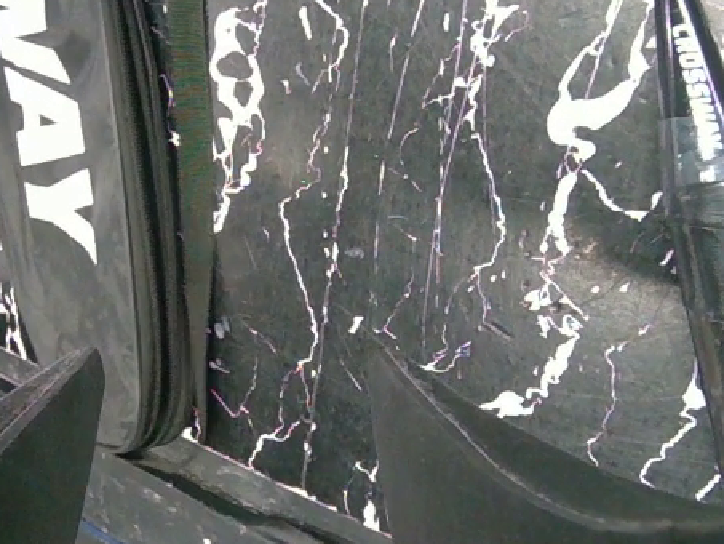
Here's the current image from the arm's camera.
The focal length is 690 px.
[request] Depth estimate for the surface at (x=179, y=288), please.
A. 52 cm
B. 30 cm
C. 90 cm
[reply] B.
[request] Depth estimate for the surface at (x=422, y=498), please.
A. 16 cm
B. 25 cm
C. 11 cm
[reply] C.
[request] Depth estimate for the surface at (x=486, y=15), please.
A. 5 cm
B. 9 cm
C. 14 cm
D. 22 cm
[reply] D.
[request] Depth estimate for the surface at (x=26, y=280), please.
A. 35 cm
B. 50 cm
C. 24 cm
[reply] A.
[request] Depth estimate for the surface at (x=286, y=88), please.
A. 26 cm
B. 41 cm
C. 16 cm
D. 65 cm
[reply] A.
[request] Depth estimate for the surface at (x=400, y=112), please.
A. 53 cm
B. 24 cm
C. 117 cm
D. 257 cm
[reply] B.
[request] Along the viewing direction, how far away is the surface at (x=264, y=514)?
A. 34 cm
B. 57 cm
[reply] A.
